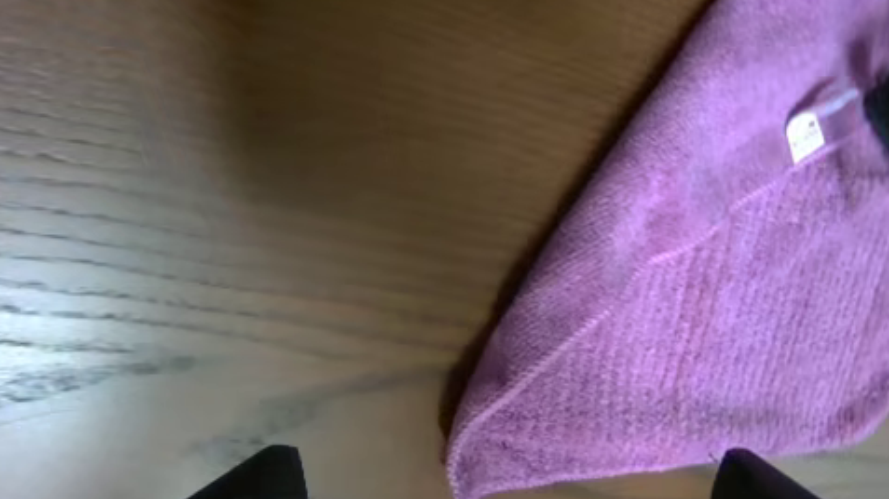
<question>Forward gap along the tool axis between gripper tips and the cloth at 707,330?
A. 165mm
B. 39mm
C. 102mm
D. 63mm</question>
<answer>A</answer>
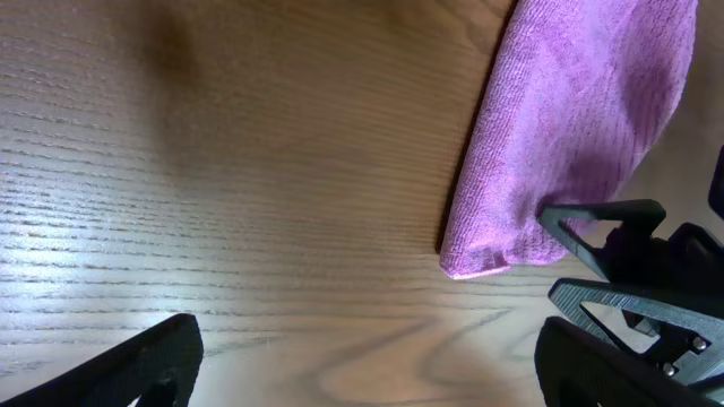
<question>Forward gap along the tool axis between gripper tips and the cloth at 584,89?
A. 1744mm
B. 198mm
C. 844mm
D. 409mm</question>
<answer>B</answer>
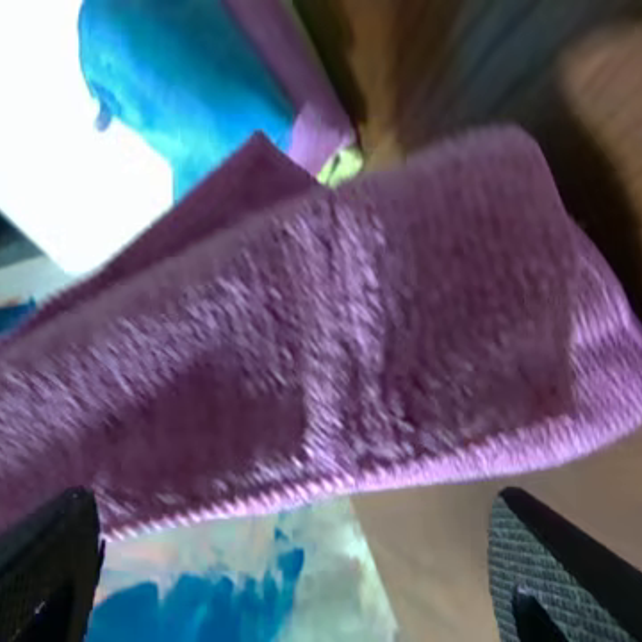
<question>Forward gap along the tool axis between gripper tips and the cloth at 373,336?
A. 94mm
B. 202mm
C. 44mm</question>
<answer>C</answer>
